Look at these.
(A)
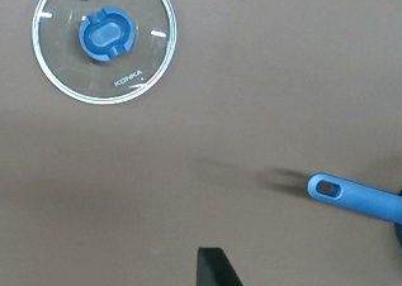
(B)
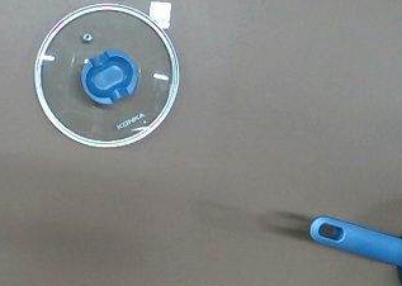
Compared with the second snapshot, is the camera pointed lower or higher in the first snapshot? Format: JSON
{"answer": "lower"}
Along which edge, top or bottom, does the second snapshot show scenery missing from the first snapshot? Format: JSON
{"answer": "top"}
